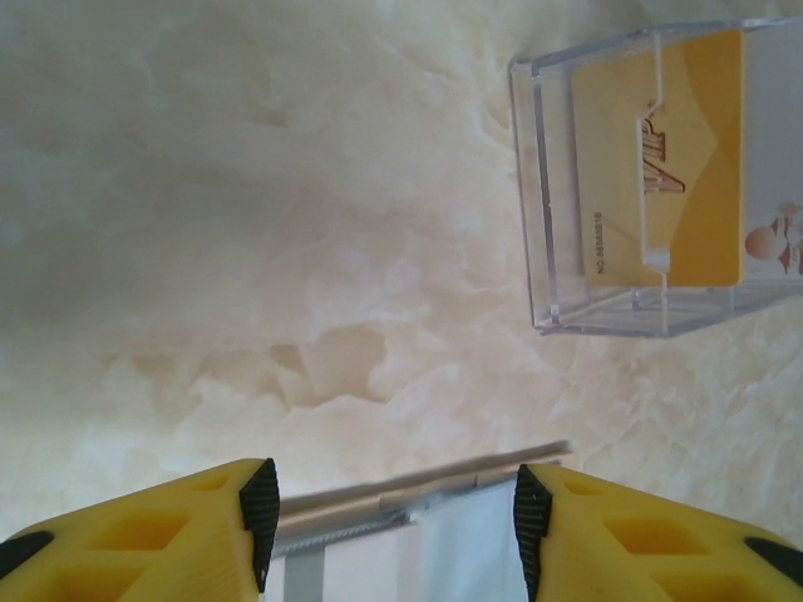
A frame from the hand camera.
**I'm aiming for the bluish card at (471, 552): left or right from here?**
right

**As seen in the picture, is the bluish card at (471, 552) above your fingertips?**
no

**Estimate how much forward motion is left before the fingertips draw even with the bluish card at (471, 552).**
6.1 cm

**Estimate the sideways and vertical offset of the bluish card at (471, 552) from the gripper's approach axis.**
right by 2.9 cm / down by 9.9 cm

